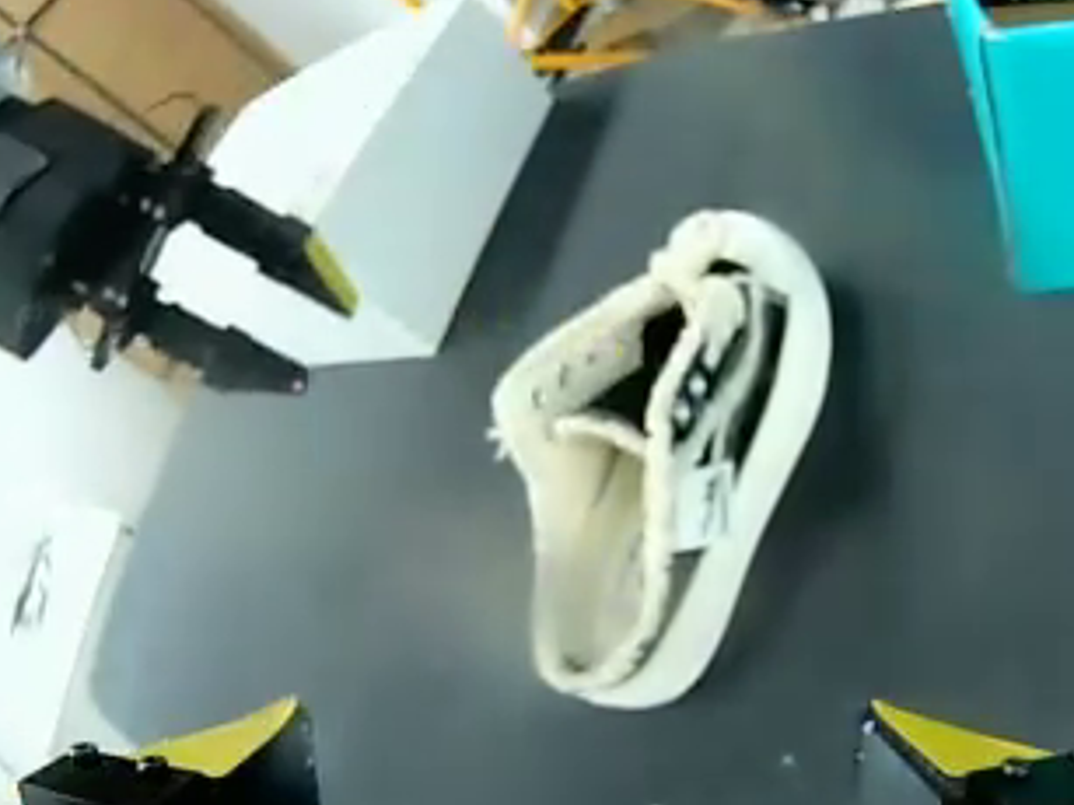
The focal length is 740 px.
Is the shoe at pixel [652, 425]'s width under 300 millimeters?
Yes
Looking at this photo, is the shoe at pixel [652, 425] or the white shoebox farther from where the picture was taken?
The white shoebox
